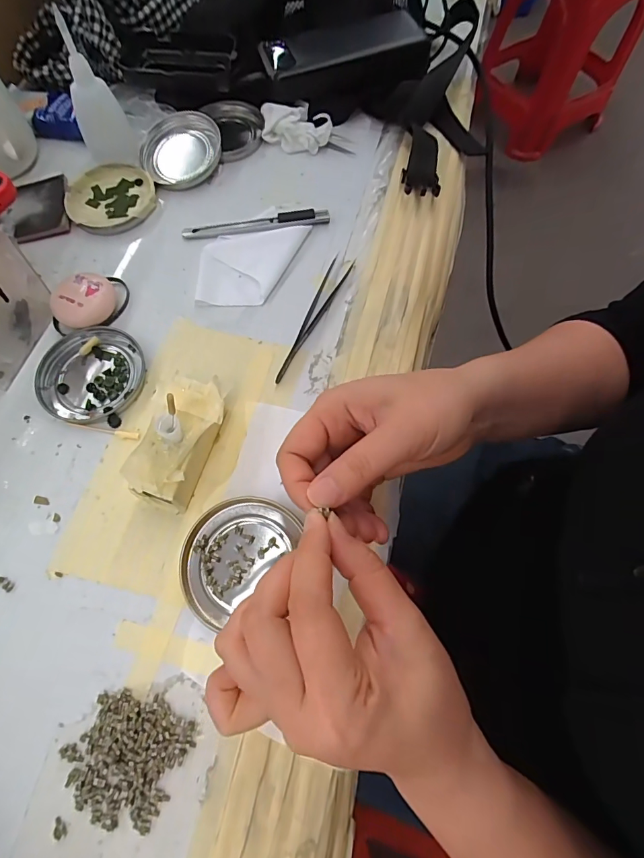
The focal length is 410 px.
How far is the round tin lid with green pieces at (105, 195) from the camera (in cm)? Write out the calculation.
Edges: (65, 199), (157, 199)
Actual size across the line of sight ≈ 8.5 cm
Size in the image = 157 − 65 = 92 px
Distance from the camera = focal length × actual size / size in the image = 410 × 8.5 / 92 = 37.9 cm
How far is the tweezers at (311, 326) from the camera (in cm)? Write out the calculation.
Edges: (351, 262), (277, 384)
Actual size across the line of sight ≈ 11.0 cm
Size in the image = √((351 − 277)² + (384 − 262)²) = 143 px
Distance from the camera = focal length × actual size / size in the image = 410 × 11.0 / 143 = 31.5 cm
